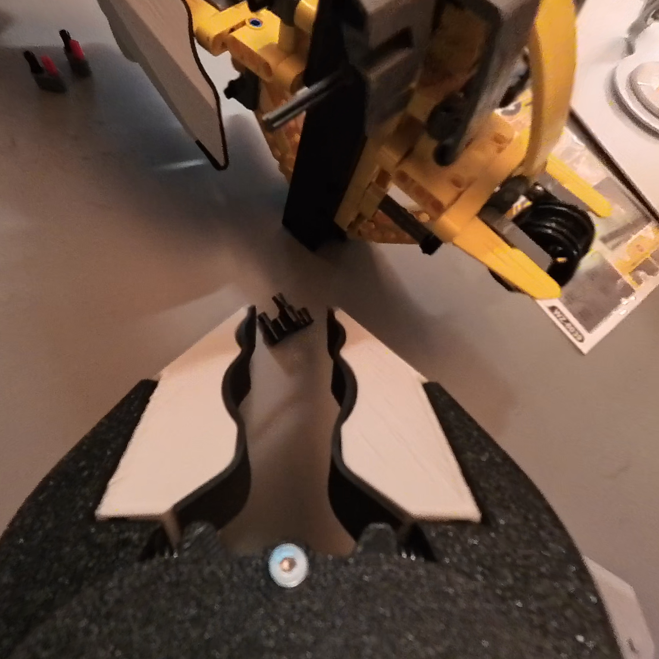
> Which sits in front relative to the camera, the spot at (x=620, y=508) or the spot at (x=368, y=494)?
the spot at (x=368, y=494)
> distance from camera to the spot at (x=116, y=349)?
~150 mm
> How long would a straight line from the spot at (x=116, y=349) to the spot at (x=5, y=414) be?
~49 mm
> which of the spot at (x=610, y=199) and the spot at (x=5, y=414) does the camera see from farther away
the spot at (x=610, y=199)
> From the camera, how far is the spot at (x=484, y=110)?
~99 mm
